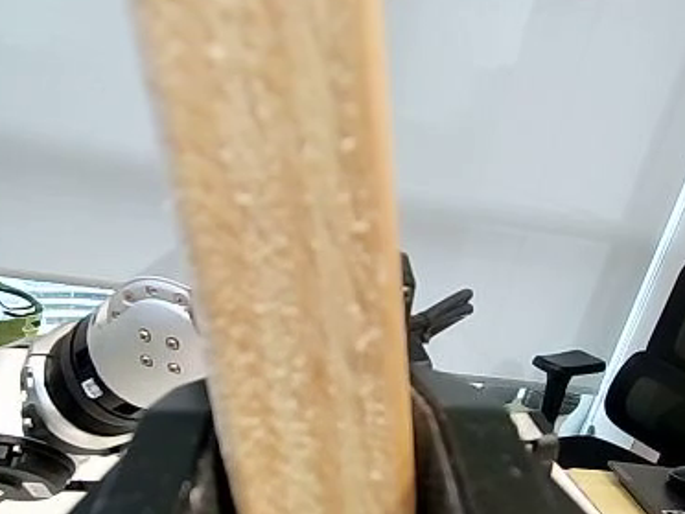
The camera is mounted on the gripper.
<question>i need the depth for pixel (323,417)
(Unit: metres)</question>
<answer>Approximately 0.063 metres.</answer>
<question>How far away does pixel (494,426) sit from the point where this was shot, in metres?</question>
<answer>Approximately 0.069 metres.</answer>
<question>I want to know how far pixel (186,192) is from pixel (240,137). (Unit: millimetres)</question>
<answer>Approximately 8 millimetres.</answer>
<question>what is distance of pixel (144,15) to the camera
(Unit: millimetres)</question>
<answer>Approximately 58 millimetres.</answer>
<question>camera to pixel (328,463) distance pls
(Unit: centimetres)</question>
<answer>Approximately 6.4 centimetres.</answer>
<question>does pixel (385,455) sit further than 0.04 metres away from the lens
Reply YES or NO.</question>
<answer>YES.</answer>
